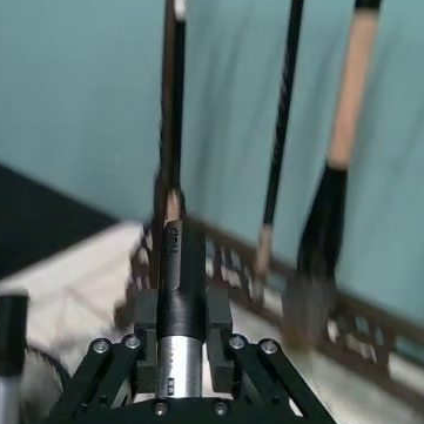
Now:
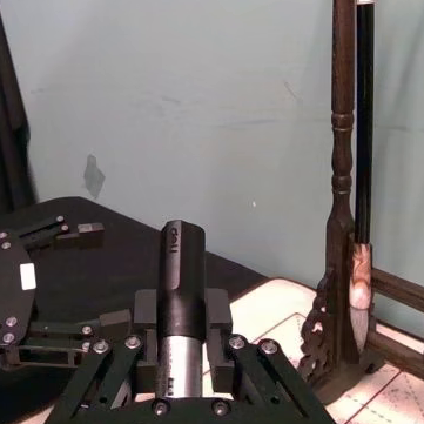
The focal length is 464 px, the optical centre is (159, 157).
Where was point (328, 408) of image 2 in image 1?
hidden
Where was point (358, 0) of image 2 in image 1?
[176, 17]
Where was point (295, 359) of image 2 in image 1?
[131, 284]
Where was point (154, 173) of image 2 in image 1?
[33, 128]
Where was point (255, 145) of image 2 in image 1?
[119, 110]
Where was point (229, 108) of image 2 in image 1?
[100, 77]
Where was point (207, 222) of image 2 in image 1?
[78, 175]
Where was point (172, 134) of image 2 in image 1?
[50, 94]
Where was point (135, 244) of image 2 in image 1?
[12, 192]
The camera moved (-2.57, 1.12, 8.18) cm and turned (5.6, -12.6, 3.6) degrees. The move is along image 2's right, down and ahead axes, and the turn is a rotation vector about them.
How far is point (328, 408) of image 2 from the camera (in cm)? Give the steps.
In image 1: hidden, so can't triangulate
Depth by eye ≈ 32.4 cm
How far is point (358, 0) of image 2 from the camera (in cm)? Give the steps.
In image 1: (176, 17)
Lens distortion: small
Without the rotation = (176, 17) rotated by (-5.6, 12.6, -3.6) degrees = (271, 58)
Parallax in x = 271 - 358 = -87 px
Pixels from centre = 271 - 159 = 112 px
Depth = (focal length × move right - pixels from centre × move ahead) / parallax = (464 × (-2.57) - 112 × 8.18) / (-87) = (-1192.48 - 916.16) / (-87) = -2108.64 / (-87) = 24.2 cm
